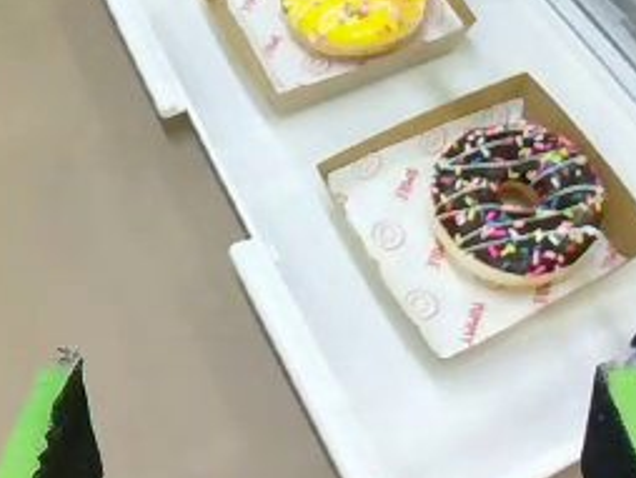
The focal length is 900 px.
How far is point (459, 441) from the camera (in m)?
0.418
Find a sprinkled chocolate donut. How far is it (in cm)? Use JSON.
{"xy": [519, 198], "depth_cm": 45.8}
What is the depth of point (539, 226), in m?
0.449
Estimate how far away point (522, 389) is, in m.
0.428
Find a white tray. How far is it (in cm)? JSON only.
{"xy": [434, 441], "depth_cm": 42.0}
